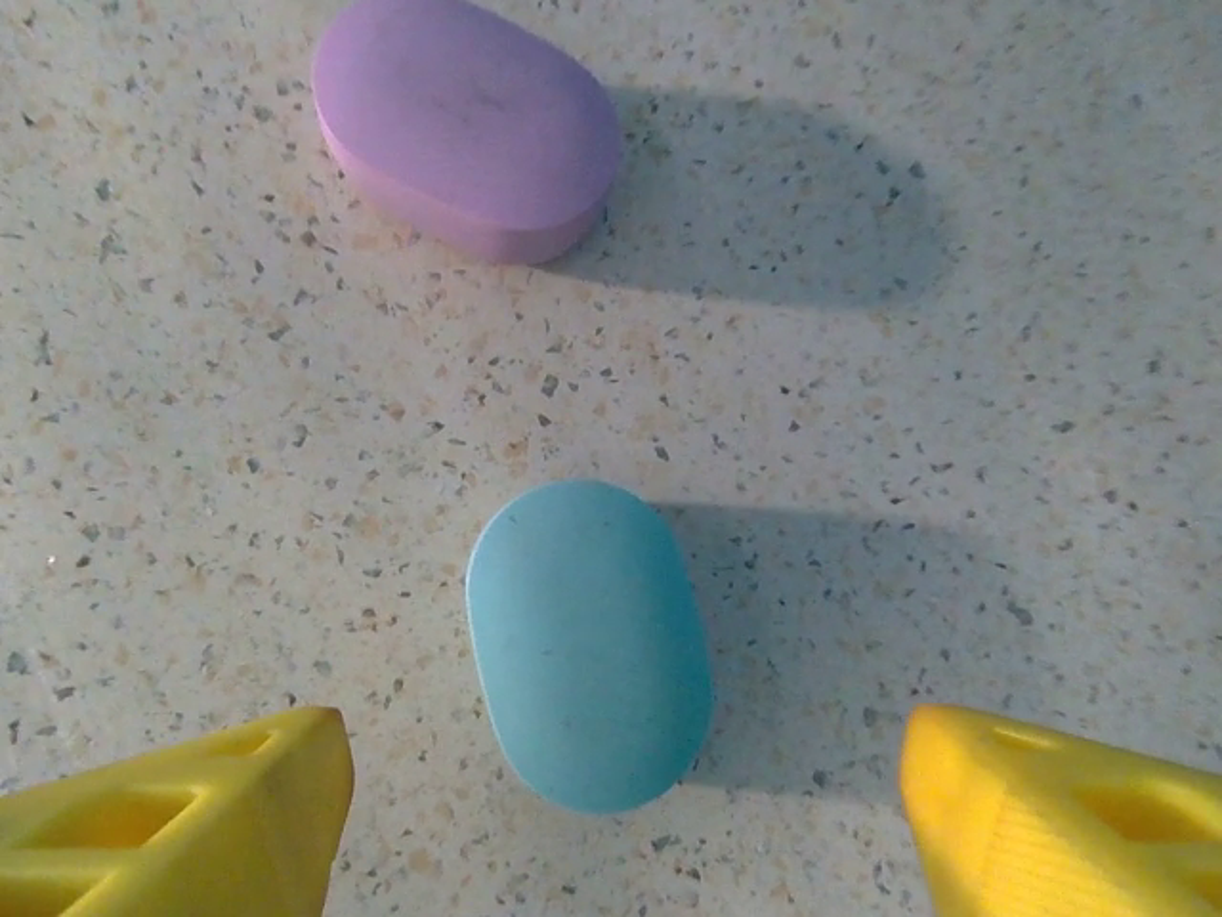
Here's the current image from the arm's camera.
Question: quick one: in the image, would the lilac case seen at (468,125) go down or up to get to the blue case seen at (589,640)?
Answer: Down

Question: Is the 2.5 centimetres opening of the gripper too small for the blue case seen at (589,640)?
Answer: Yes

